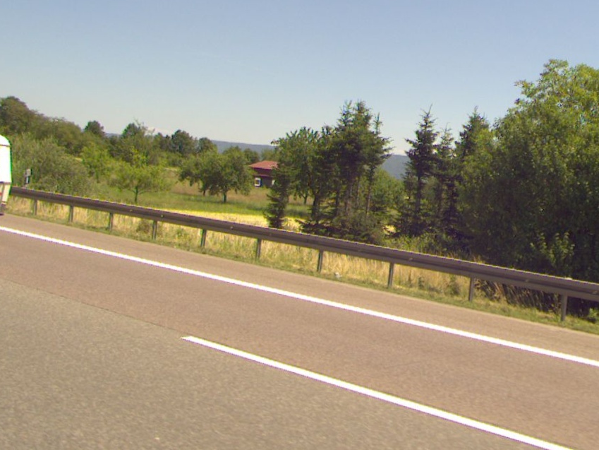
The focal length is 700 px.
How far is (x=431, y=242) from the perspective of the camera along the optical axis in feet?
123

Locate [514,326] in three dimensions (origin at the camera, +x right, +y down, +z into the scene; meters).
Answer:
(3.54, 1.61, 11.10)

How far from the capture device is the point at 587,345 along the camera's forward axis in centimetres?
977

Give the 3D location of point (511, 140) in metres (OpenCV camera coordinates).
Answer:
(5.32, -2.06, 16.91)

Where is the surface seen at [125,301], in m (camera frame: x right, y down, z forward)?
(-2.15, 0.93, 9.50)

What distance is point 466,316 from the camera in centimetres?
1161

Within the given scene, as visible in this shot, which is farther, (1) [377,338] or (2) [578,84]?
(2) [578,84]

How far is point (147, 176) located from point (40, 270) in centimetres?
4419

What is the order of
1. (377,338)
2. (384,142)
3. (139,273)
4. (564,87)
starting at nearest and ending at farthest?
(377,338) < (139,273) < (384,142) < (564,87)

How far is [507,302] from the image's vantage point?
14902mm

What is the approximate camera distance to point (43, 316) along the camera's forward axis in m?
7.92

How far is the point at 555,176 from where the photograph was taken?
1564 centimetres

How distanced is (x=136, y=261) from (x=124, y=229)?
9649 mm

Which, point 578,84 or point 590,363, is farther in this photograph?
point 578,84

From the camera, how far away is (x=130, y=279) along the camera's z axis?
1172 centimetres

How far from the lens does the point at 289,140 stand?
2517 inches

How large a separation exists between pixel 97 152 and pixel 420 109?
33898mm

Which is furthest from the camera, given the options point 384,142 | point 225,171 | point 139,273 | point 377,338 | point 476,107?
point 225,171

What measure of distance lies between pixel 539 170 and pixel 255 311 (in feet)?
28.7

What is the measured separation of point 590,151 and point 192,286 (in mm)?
9401

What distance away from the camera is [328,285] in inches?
551

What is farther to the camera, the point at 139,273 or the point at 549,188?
the point at 549,188

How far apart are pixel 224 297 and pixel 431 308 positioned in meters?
3.70
